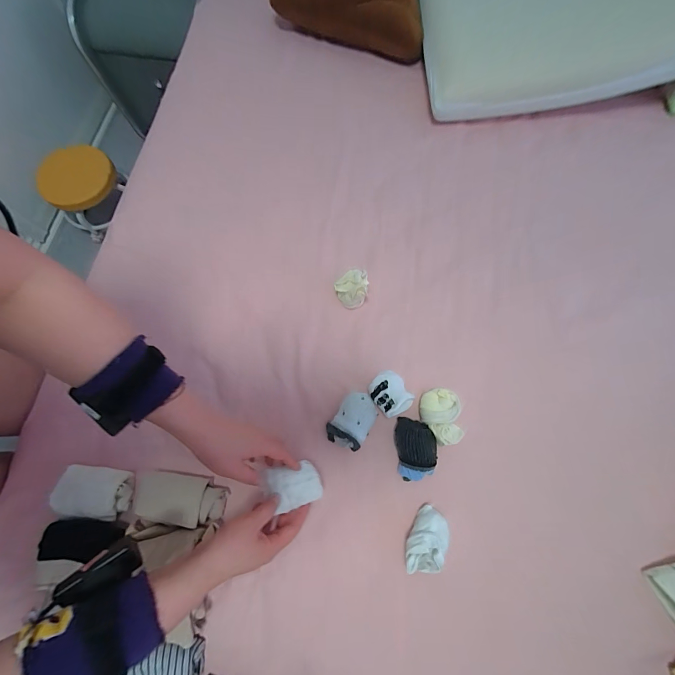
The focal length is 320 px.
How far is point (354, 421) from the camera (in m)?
0.484
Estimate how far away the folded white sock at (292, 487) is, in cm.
45.2
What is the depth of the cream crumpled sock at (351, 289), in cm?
57.2
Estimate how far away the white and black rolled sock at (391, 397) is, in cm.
50.9
